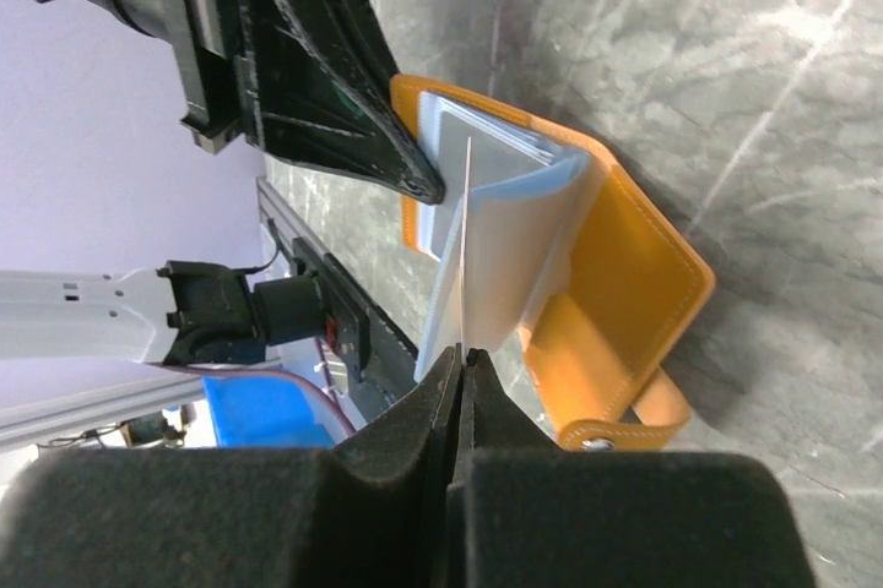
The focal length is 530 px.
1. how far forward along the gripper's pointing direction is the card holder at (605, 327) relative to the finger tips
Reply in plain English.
The gripper's remaining advance to be level with the card holder at (605, 327) is 3.2 cm.
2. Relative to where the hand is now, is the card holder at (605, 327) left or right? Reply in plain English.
Compared with the jaws, the card holder at (605, 327) is off to the right.
